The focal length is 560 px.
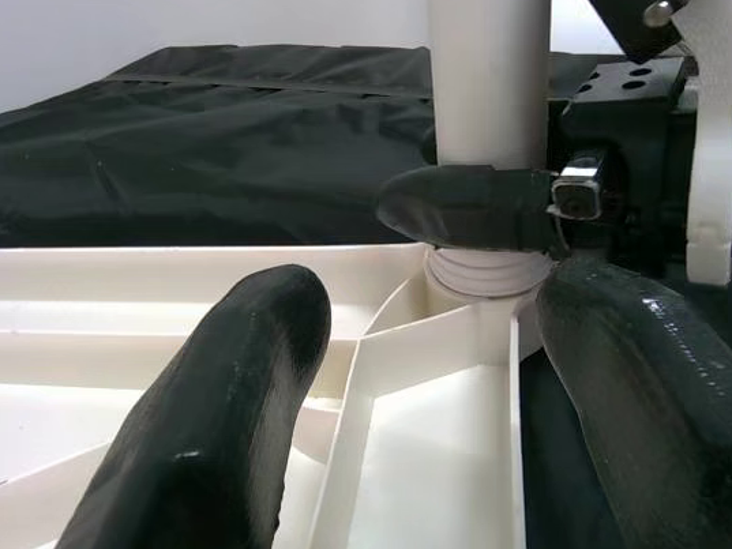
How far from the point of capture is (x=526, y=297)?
0.588 feet

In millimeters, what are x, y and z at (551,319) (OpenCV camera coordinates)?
(32, 8, 95)

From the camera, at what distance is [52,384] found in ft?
0.755

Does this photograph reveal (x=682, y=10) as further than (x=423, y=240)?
No

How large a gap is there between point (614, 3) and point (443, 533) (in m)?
0.136

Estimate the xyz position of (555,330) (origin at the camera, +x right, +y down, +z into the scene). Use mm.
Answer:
(32, 9, 93)

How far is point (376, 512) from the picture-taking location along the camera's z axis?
0.159 metres

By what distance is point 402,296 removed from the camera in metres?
0.205

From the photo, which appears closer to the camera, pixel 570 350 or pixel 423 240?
pixel 570 350

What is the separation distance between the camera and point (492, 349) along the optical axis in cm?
18.9

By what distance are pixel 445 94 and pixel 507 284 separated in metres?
0.062

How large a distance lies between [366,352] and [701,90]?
117mm

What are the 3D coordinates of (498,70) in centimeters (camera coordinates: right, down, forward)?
(3.5, -5.5, 14.6)

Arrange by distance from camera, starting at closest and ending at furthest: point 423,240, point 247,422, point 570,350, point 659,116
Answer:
point 247,422
point 570,350
point 659,116
point 423,240

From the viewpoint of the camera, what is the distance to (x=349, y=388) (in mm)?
174

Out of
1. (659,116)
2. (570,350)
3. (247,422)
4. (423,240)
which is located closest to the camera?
(247,422)

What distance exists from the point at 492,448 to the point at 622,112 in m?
0.102

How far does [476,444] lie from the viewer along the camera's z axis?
6.70 inches

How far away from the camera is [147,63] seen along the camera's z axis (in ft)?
1.811

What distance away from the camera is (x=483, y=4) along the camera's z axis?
0.138 m

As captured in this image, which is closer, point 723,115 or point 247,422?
point 247,422
